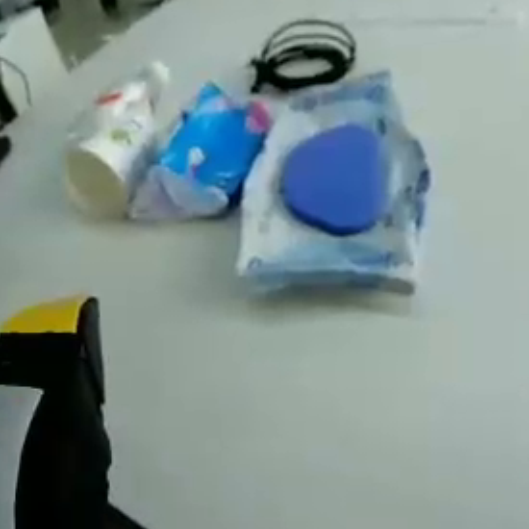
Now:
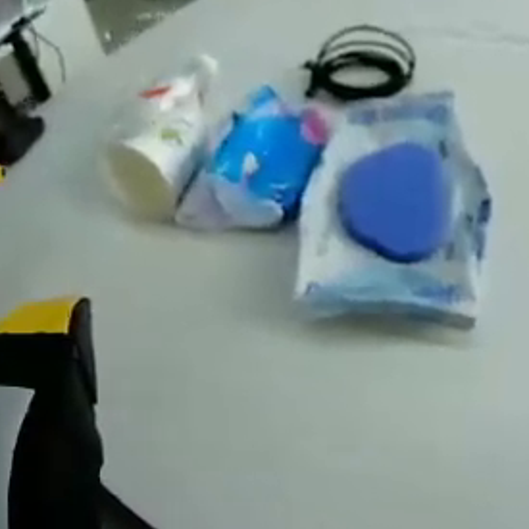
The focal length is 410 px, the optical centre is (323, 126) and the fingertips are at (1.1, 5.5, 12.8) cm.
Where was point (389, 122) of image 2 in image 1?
[329, 105]
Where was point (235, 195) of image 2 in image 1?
[182, 185]
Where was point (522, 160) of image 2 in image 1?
[467, 134]
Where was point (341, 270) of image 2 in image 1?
[284, 246]
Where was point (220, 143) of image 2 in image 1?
[170, 141]
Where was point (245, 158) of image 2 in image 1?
[191, 151]
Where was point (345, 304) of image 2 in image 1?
[285, 277]
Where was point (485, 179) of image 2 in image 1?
[424, 151]
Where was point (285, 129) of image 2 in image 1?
[231, 122]
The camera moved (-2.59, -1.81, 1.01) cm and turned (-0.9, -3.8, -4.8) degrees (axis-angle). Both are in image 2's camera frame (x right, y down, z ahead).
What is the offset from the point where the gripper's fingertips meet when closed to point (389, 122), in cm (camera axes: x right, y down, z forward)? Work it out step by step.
In image 1: (329, 105)
Lens distortion: small
Corrected for the turn = (329, 105) rotated by (0.9, 3.8, 4.8) degrees = (358, 100)
Disparity in x = 358 - 389 = -31 px
Pixels from centre = 358 - 323 = 35 px
Depth = (focal length × move right - pixels from centre × move ahead) / disparity = (410 × (-2.59) - 35 × 1.01) / (-31) = (-1061.9 - 35.35) / (-31) = -1097.25 / (-31) = 35.4 cm
Right of the camera = (x - centre x) × depth / focal length = (389 - 323) × 35.4 / 410 = 5.7 cm
Down from the camera = (y - centre y) × depth / focal length = (122 - 126) × 35.4 / 410 = -0.3 cm
Offset = (right, down, depth) - fingertips = (5.7, -0.3, 35.4) - (1.1, 5.5, 12.8) = (4.6, -5.8, 22.6) cm
Is that point where the fingertips would close? no
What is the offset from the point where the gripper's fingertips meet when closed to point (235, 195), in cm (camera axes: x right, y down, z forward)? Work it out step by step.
In image 1: (182, 185)
Lens distortion: too large to triangulate
Estimated depth ≈ 27.8 cm
Right of the camera ≈ -6.1 cm
Down from the camera ≈ 4.8 cm
Offset = (right, down, depth) - fingertips = (-6.1, 4.8, 27.8) - (1.1, 5.5, 12.8) = (-7.2, -0.7, 15.0) cm
Is that point where the fingertips would close? no
